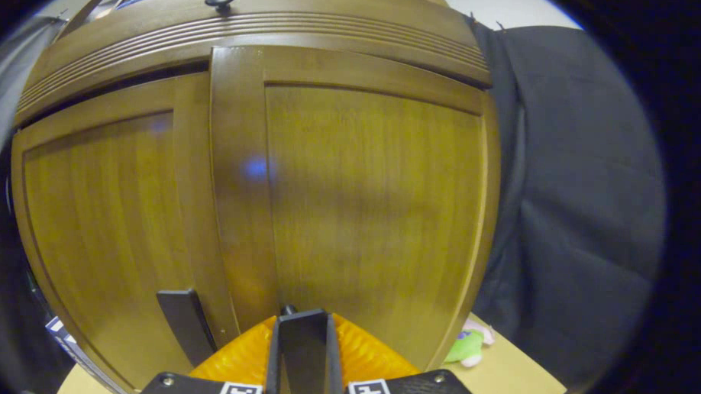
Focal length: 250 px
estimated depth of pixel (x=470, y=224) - 24.7 cm.
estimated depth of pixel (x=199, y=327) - 14.1 cm.
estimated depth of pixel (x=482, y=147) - 23.2 cm.
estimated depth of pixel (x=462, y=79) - 20.1 cm.
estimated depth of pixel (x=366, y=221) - 18.9 cm.
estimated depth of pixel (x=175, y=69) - 12.8 cm.
